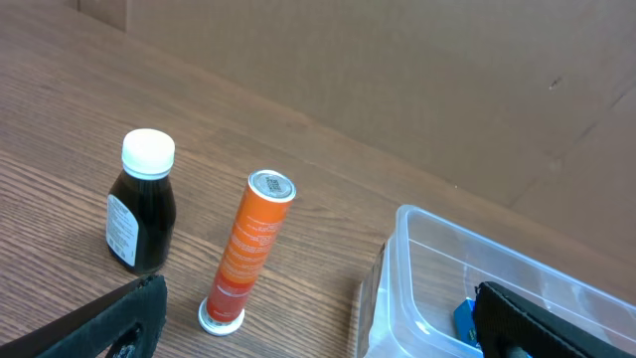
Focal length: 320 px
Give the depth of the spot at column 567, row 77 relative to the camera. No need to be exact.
Somewhere near 50 cm.
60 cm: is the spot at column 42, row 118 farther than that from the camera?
no
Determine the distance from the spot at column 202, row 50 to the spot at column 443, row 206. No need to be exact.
51 cm or so.
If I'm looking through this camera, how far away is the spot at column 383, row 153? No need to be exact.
About 61 cm.
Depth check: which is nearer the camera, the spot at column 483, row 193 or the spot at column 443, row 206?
the spot at column 443, row 206
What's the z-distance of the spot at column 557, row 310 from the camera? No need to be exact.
I'd say 31 cm.
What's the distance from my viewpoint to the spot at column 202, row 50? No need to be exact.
That's 59 cm.
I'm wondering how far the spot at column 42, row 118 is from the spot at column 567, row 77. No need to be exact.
My estimate is 71 cm.
